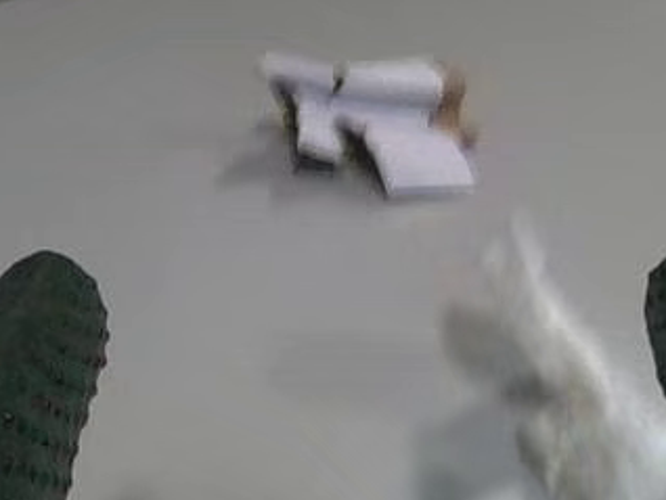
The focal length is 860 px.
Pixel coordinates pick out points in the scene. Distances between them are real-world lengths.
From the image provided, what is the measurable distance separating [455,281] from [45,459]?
214 millimetres

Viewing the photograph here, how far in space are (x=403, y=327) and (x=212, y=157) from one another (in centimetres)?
13.5

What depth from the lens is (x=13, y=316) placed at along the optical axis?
8.0cm

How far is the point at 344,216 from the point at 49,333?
0.241 m

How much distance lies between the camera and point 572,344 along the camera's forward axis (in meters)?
0.245

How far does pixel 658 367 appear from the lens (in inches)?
4.10

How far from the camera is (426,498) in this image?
0.211 metres

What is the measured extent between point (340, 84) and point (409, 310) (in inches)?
4.41

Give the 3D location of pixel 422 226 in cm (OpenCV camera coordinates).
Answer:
(3.3, -0.9, 31.6)

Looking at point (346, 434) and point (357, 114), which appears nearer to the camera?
point (346, 434)

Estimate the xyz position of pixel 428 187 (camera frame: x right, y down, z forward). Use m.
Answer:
(0.036, -0.024, 0.327)

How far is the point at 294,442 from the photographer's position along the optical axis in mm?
226

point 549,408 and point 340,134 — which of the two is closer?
point 549,408

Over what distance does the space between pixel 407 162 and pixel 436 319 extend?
0.084 meters

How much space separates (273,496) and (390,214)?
0.456 ft

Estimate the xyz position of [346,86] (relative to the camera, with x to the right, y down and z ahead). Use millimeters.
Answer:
(6, -65, 339)

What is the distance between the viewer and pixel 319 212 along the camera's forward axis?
1.065 feet

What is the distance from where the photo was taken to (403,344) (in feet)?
0.843

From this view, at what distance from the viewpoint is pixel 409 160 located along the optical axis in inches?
13.02

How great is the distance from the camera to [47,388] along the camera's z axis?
8.3cm
